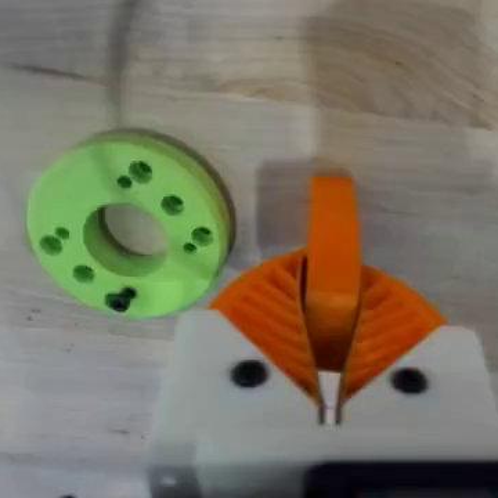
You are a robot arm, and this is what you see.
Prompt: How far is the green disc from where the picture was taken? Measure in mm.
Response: 213 mm

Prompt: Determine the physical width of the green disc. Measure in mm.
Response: 84 mm

